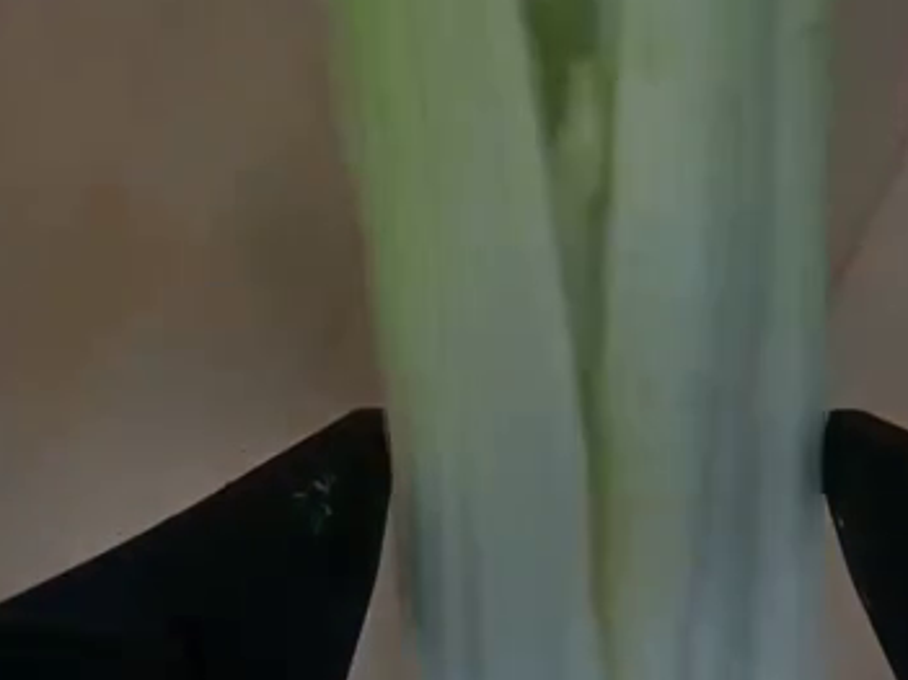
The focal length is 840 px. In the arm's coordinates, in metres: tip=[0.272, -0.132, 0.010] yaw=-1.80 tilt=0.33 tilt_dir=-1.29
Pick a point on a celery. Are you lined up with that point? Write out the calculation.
Celery: pixel (588, 298)
Where the gripper would land: (618, 450)
Error right in the image ≈ -0.004 m
Error up in the image ≈ 0.020 m
Image right, in the arm's axes = (cos(yaw), sin(yaw)) = (cos(-1.80), sin(-1.80)) = (-0.227, -0.974)
Image up, in the arm's axes = (-sin(yaw), cos(yaw)) = (0.974, -0.227)
Move = error right * image right + error up * image up = -0.004 * (-0.227, -0.974) + 0.020 * (0.974, -0.227) = (0.020, -0.001) m
Goal = tip + move = (0.272, -0.132) + (0.020, -0.001) = (0.292, -0.133) m
Distance to move = sqrt(0.020^2 + (-0.001)^2) = 0.02002 m
Lined up (within 0.02 m)? 0.02002 >= 0.02, so no
